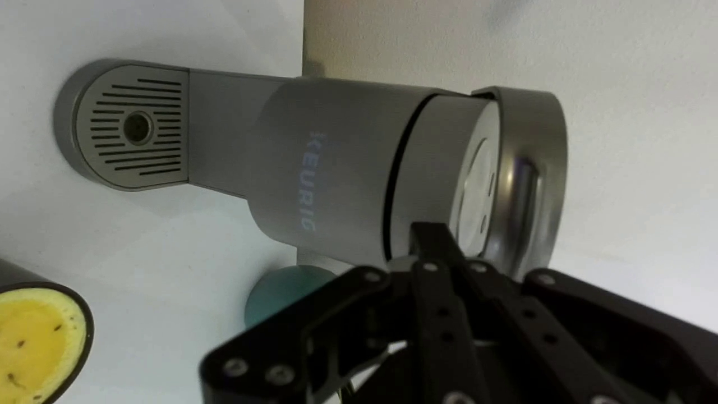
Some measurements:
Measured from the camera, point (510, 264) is 20 centimetres away.
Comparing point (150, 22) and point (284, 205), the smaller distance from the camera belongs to point (284, 205).
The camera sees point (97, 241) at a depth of 38 centimetres.
